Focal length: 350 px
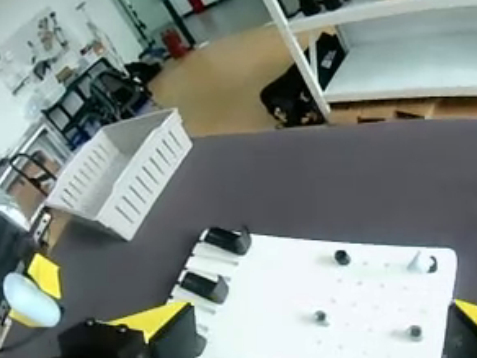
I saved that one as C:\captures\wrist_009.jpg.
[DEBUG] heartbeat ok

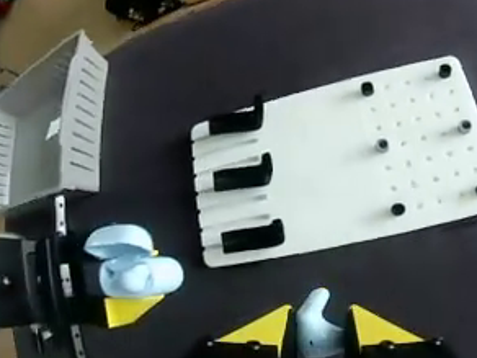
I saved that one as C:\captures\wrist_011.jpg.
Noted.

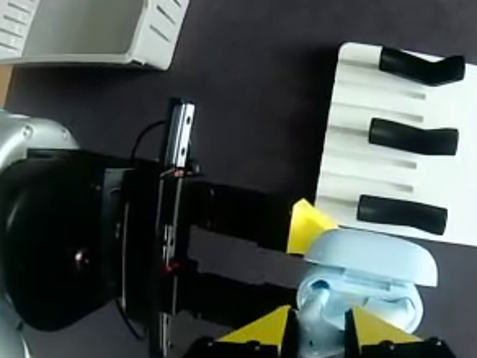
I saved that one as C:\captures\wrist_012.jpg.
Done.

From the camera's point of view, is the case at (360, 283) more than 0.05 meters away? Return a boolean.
true

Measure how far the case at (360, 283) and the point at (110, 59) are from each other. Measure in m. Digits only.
0.27

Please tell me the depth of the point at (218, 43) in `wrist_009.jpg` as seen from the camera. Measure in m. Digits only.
3.89

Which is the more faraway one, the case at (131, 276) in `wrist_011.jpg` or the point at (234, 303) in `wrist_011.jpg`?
point at (234, 303) in `wrist_011.jpg`

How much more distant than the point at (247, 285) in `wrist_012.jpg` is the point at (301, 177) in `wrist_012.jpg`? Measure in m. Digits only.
0.14

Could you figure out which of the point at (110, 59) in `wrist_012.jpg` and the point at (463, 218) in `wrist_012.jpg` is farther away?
point at (110, 59) in `wrist_012.jpg`

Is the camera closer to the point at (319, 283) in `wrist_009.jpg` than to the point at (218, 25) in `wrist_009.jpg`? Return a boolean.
true

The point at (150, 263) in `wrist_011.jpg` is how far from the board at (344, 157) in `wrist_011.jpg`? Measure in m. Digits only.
0.20

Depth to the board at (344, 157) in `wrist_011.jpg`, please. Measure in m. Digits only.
0.31

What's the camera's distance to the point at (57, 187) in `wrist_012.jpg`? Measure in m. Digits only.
0.12

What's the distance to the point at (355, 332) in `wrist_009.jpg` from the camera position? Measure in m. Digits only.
0.25

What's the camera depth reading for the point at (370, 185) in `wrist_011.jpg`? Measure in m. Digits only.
0.29

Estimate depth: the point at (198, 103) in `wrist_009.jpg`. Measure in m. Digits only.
2.83

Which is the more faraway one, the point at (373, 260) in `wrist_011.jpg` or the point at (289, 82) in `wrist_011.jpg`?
point at (289, 82) in `wrist_011.jpg`

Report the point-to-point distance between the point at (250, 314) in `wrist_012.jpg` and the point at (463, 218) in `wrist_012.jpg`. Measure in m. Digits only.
0.20

